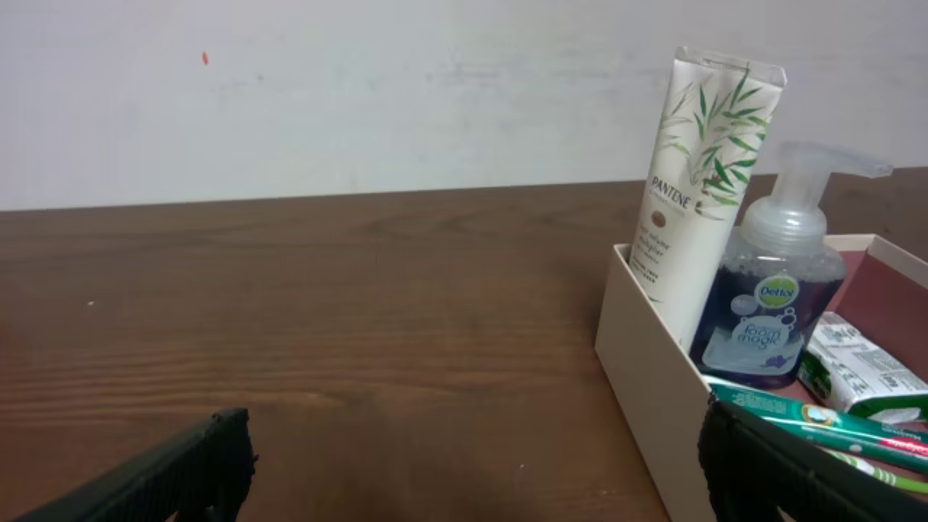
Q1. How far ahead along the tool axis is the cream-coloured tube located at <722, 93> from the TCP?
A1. 6.4 inches in the pointing direction.

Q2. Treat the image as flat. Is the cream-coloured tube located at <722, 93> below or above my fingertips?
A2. The cream-coloured tube located at <722, 93> appears above the fingertips in the image.

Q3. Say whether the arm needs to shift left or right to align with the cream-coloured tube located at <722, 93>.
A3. Looks like right.

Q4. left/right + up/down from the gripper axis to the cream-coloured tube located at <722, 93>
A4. The gripper should go 4.8 inches to the right and 1.8 inches up.

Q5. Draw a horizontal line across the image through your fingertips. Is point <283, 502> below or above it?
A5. Point <283, 502> appears below the fingertips in the image.

